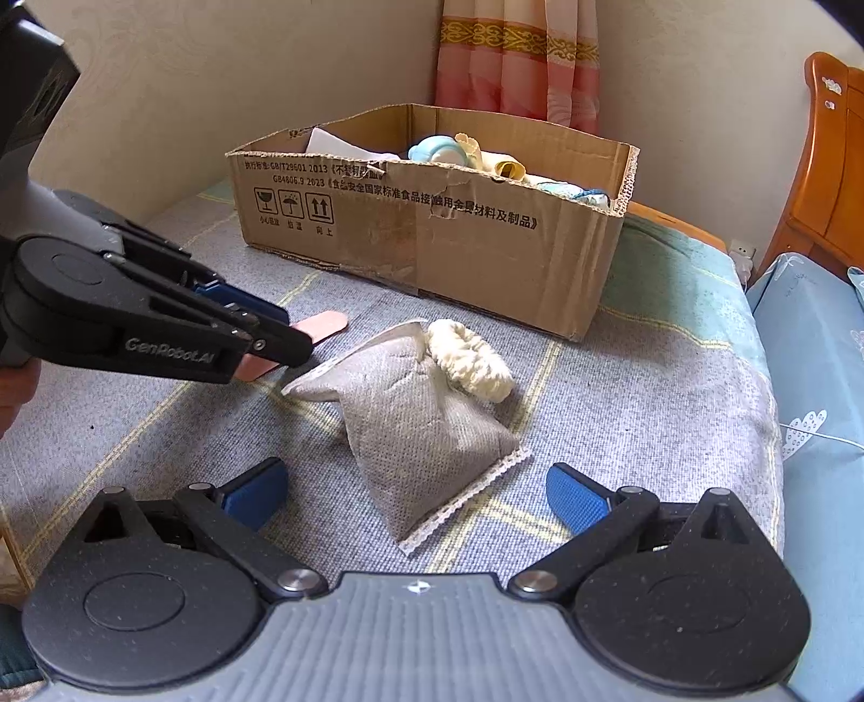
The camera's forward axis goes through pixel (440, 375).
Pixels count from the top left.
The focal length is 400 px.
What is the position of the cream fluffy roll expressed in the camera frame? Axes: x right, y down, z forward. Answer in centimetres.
(2.0, -0.3, 16.1)
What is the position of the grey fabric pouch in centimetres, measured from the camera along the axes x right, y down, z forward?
(0.1, 2.0, 14.3)
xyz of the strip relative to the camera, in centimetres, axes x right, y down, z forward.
(-5.4, -2.6, 22.0)
